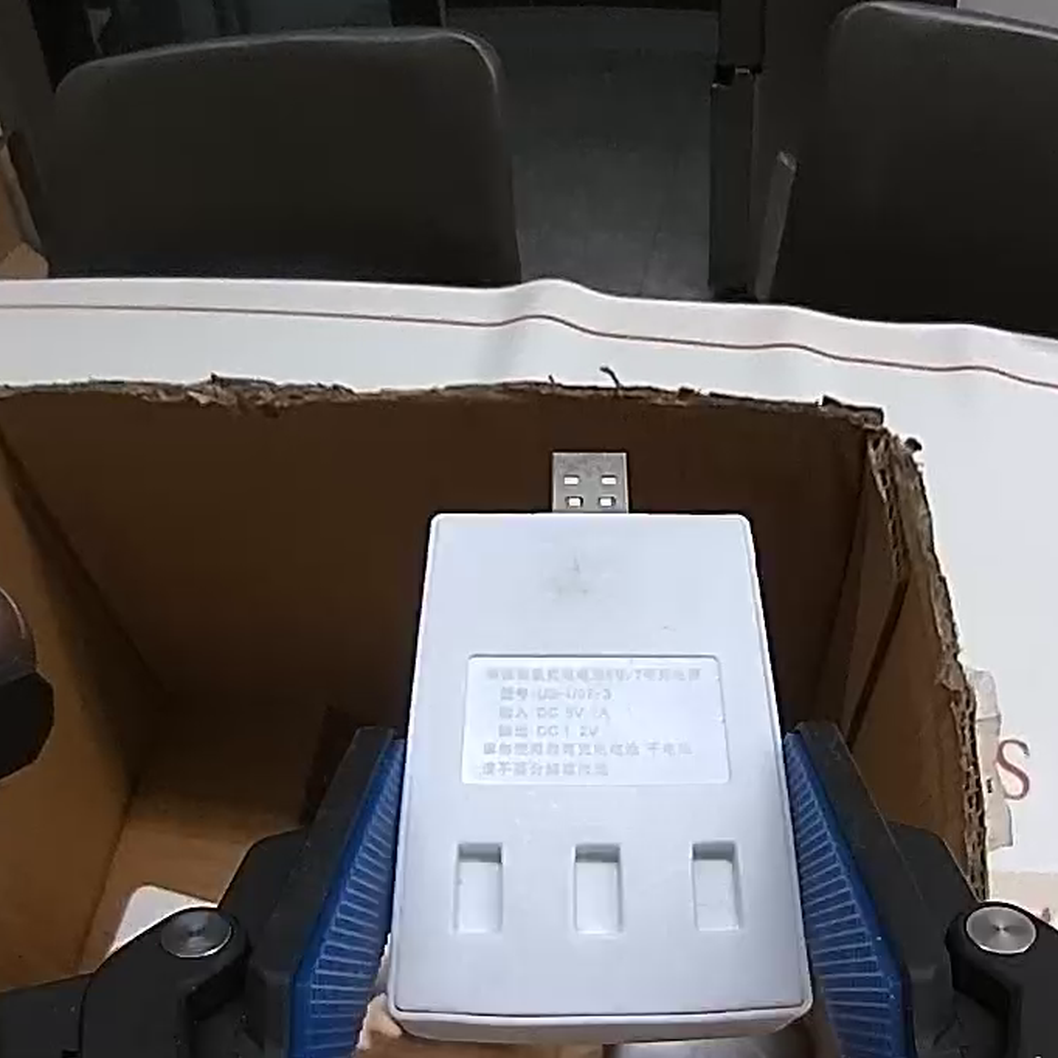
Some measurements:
From the image, the width of the rigid white plastic USB charger is estimated at 4.7 centimeters.
Of the two, the box at (210, 559) and the rigid white plastic USB charger, the one nearest the camera is the rigid white plastic USB charger.
The box at (210, 559) and the rigid white plastic USB charger at (598, 826) are 18.0 centimeters apart.
